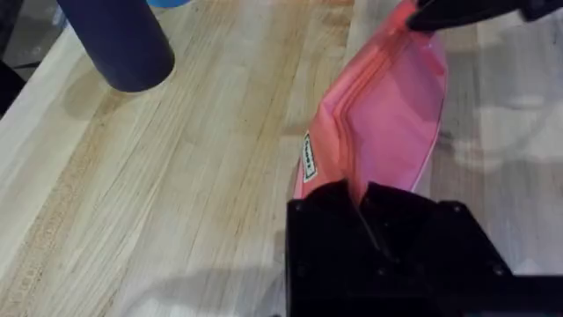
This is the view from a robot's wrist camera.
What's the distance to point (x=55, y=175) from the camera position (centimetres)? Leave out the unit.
28.5
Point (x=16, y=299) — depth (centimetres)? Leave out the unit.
24.1
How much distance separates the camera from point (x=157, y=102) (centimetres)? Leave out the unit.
31.8
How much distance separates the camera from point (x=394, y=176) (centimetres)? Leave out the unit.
23.1
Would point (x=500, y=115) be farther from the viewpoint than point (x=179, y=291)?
Yes
